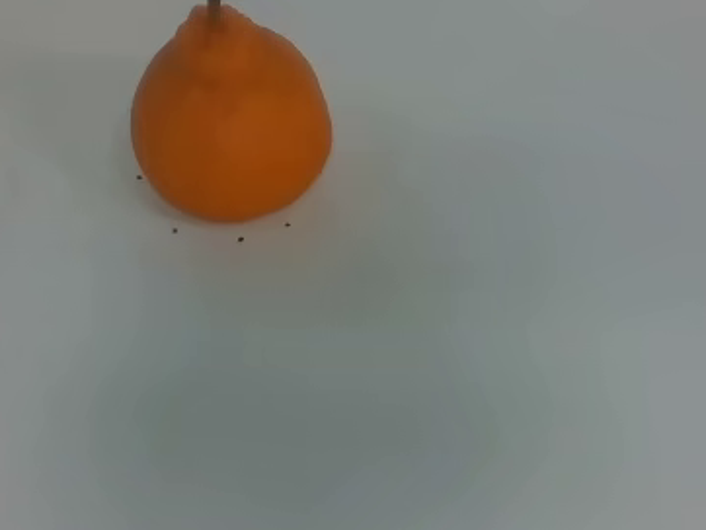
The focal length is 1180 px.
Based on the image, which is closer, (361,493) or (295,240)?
(361,493)

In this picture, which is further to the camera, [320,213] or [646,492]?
[320,213]

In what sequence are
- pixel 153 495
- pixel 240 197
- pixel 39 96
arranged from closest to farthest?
1. pixel 153 495
2. pixel 240 197
3. pixel 39 96

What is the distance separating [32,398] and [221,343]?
7.4 cm

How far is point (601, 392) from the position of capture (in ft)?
1.448

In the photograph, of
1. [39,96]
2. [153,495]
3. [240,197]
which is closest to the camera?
[153,495]

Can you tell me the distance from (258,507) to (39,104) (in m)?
0.244

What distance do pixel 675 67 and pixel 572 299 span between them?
0.159 metres

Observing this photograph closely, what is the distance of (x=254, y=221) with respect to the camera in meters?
0.502

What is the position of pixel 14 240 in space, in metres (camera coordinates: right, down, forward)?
(-0.142, -0.010, 0.494)

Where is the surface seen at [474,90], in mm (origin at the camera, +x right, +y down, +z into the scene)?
(57, -81, 560)

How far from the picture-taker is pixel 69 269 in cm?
48.3

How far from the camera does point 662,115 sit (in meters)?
0.547

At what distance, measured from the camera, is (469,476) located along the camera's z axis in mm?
416

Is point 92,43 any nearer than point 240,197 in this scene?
No

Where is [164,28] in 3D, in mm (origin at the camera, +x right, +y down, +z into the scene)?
(-94, -118, 592)

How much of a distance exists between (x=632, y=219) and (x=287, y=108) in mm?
152

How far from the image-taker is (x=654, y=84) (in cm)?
56.2

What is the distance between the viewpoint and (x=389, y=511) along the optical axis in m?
0.406

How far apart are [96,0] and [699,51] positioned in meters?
0.298

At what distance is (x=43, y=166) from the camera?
0.525 meters

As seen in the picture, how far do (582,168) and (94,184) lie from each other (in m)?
0.213

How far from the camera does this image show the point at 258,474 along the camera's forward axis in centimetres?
41.6
